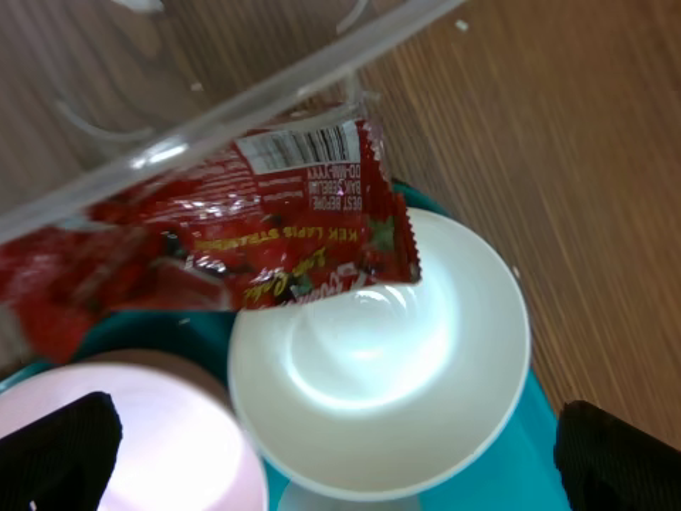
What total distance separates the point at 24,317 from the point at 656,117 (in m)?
0.290

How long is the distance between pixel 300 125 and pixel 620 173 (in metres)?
0.193

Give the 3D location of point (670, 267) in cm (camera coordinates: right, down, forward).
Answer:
(18.3, 0.7, 25.3)

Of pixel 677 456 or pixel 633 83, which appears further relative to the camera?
pixel 633 83

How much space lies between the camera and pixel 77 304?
13.6 cm

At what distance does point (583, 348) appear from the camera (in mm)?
254

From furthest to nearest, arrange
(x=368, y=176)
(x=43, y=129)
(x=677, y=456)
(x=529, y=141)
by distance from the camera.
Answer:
(x=529, y=141), (x=43, y=129), (x=368, y=176), (x=677, y=456)

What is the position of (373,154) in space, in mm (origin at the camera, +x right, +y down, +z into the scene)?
(10, -29, 133)

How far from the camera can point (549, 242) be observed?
23.9 cm

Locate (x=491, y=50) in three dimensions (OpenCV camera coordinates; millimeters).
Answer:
(71, -97, 216)

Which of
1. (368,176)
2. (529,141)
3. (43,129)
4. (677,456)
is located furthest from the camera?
(529,141)

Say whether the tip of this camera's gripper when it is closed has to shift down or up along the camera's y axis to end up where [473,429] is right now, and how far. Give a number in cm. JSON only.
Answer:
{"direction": "down", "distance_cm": 4.0}

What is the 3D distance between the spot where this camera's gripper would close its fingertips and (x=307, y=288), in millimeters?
65

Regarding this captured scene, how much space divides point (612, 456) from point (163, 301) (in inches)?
5.03

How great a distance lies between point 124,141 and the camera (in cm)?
19.8

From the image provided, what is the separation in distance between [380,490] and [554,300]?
0.439 feet

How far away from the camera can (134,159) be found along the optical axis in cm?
10.8

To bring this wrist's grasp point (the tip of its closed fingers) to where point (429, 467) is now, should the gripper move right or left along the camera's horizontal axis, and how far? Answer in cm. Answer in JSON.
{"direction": "right", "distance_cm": 3.9}

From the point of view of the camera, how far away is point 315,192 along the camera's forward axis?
14.0cm

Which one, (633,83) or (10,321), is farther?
(633,83)

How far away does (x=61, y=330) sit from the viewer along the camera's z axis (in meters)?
0.135

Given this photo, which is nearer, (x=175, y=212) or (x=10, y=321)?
(x=175, y=212)

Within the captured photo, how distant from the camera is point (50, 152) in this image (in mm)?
195

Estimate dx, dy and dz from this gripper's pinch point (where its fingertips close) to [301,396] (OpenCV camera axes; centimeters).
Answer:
(-1.7, 3.3, 12.2)

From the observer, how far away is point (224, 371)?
0.220 metres

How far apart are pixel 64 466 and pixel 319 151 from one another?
95 millimetres

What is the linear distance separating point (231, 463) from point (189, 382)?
5.8 centimetres
